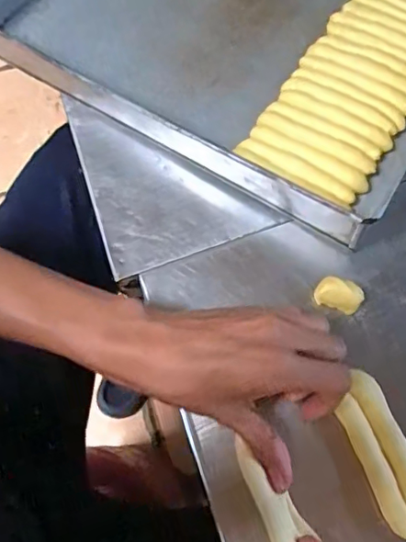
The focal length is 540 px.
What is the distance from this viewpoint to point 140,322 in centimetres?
34.8

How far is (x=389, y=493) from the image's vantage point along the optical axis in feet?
1.141

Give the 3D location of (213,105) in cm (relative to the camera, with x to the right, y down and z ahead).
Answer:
(1.0, -14.9, 47.1)

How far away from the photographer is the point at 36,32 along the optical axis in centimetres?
49.9

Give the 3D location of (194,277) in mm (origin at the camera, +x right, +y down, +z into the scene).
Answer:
(-6, 4, 415)

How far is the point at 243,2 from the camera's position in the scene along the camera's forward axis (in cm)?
51.0

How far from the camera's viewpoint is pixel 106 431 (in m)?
1.216

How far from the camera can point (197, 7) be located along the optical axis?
51.0cm

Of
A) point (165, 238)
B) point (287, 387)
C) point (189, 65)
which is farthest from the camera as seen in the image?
point (189, 65)

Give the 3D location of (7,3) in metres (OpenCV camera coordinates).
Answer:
(-0.180, -0.250, 0.499)

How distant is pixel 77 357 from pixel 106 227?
5.29 inches

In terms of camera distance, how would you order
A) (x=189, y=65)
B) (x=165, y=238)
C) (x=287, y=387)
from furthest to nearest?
1. (x=189, y=65)
2. (x=165, y=238)
3. (x=287, y=387)

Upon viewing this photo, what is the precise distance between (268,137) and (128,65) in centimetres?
15.5

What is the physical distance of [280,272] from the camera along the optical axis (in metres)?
0.413

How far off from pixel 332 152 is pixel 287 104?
0.060 metres

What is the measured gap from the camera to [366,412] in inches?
14.19

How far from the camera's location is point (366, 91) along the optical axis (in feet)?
1.448

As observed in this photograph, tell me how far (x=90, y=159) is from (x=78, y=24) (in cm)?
14.8

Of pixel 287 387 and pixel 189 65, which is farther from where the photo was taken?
pixel 189 65

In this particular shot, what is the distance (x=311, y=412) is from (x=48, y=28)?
41.7 centimetres

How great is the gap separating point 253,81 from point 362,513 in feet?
1.166

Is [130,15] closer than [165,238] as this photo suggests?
No
